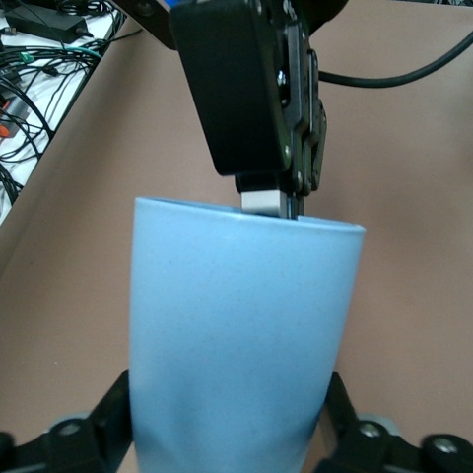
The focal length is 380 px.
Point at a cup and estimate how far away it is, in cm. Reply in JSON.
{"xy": [239, 300], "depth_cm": 9.8}
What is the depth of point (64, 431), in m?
0.109
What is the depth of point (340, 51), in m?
0.991
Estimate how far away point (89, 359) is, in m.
0.470
